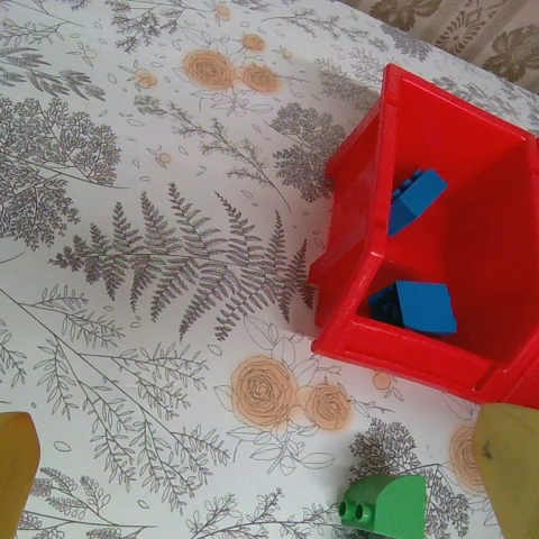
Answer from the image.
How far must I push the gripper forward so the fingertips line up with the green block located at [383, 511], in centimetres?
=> 7.1 cm
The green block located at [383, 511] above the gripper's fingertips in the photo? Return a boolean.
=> false
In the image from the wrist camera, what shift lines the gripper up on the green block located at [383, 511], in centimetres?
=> 6.5 cm right; 12.7 cm down
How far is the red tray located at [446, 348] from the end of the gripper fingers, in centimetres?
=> 18.8 cm
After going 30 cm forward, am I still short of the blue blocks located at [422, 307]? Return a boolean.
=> false
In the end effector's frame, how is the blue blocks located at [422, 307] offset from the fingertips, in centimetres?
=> 10.5 cm right; 6.4 cm down; 16.0 cm forward
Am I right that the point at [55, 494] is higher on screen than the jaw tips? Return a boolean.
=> false
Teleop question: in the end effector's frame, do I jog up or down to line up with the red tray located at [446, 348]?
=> down
